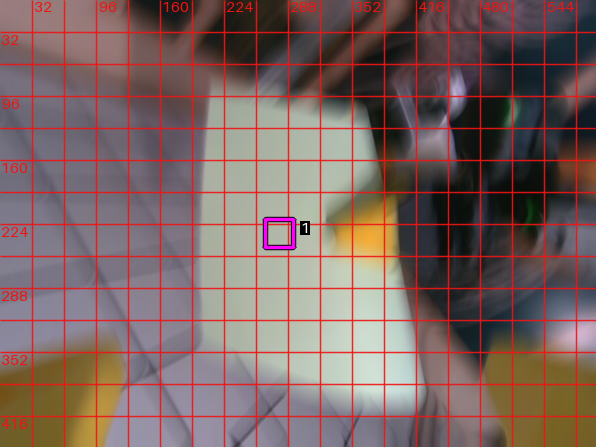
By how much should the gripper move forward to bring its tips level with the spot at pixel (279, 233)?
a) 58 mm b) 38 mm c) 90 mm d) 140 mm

d

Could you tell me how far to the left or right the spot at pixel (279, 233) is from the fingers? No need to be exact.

Left: 13 mm.

